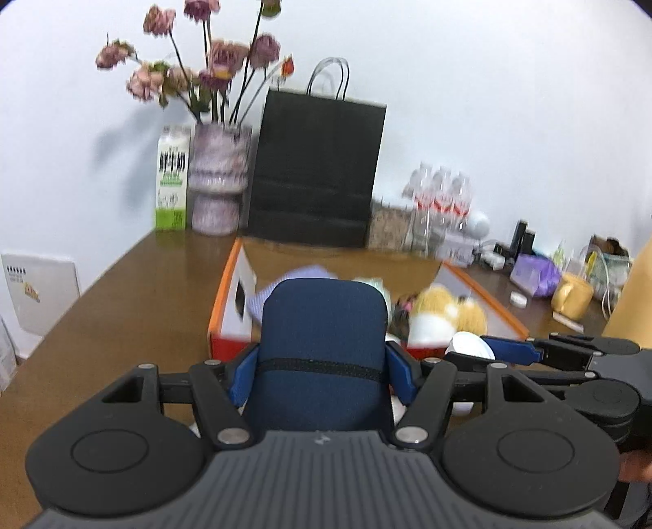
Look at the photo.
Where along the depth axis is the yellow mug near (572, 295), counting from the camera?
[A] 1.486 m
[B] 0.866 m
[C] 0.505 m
C
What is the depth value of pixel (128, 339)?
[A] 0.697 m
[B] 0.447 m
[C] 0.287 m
C
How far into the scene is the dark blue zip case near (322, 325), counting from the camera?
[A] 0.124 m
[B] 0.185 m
A
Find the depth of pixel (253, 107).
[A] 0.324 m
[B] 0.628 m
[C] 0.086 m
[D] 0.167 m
B
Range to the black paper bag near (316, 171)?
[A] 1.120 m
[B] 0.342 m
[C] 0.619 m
C
